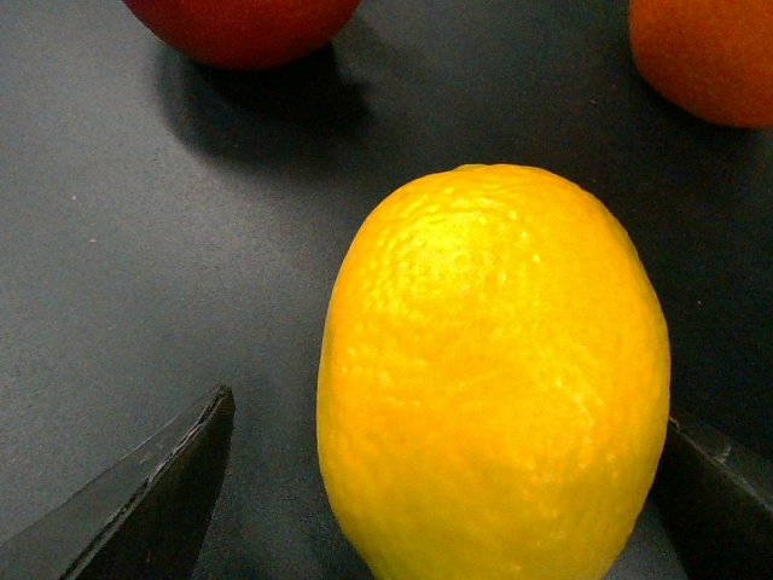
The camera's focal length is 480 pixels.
Input: what is distance of the round red fruit near column 243, row 24 to the camera
Roughly is fine. Write numbers in words.
Output: five inches
Input: In this wrist-cam shot, is the round orange fruit near column 713, row 54 on the left or the right side of the fingers?
Output: right
Input: How far must the end effector travel sideways and vertically to aim directly at the round red fruit near column 243, row 24? Roughly is fine. Write numbers in words.
Output: two inches to the left, three inches up
Input: if the hand moves 2 inches straight ahead, does it still fall short of the round orange fruit near column 713, row 54
Write 1 for yes and 0 for no.
Output: 1
Input: From the camera's perspective on the wrist, up or down to point at the round orange fruit near column 713, row 54?
Output: up
